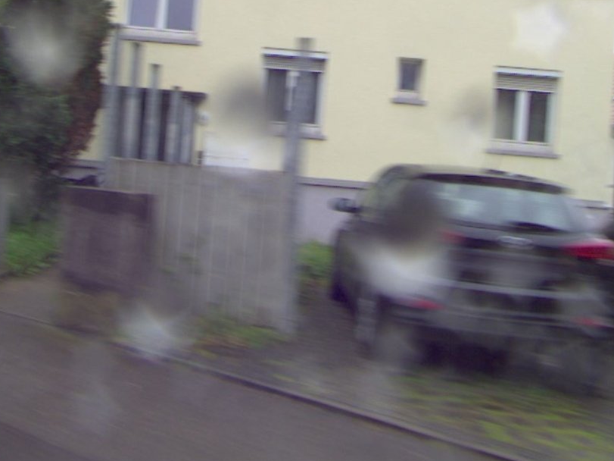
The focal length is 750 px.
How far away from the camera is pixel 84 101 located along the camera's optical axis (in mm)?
9793

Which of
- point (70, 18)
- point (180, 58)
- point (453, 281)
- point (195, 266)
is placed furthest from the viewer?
point (180, 58)

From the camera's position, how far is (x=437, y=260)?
5.06 meters

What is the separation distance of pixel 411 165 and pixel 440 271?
8.28 m

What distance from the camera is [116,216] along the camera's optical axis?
209 inches

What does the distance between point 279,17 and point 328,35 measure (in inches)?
36.0

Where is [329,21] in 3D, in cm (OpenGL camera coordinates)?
(39, 353, -1297)

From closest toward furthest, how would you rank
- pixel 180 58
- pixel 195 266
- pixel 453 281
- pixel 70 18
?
pixel 453 281
pixel 195 266
pixel 70 18
pixel 180 58

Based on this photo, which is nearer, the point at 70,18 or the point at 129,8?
the point at 70,18

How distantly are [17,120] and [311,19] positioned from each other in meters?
5.93

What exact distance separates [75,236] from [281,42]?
823cm

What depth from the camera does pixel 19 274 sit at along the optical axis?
24.9 feet

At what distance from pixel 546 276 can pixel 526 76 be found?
9021 millimetres

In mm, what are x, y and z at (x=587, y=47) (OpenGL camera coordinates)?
(4885, 3093, -13249)

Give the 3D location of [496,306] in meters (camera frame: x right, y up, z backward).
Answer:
(1.23, -0.47, -5.04)

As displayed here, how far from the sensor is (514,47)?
43.3 ft

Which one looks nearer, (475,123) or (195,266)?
(195,266)

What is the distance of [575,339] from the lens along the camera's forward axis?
16.9 feet

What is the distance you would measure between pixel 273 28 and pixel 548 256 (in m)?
8.80

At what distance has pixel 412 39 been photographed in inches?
515

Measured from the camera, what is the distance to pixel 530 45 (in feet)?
43.2

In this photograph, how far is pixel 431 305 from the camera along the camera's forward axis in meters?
5.03

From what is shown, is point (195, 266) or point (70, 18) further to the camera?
point (70, 18)
